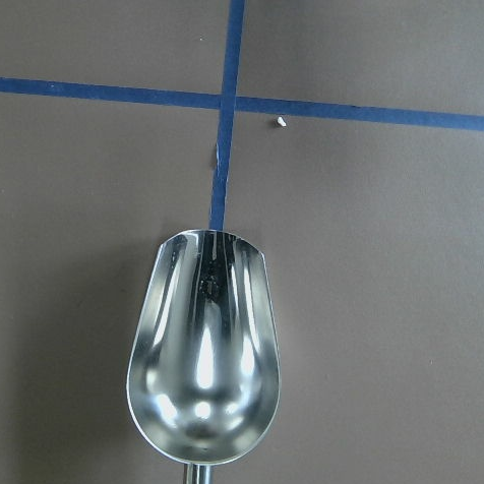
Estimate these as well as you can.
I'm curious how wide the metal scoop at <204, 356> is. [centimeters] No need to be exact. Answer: 10 centimeters
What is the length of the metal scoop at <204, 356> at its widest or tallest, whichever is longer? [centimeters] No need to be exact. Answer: 15 centimeters
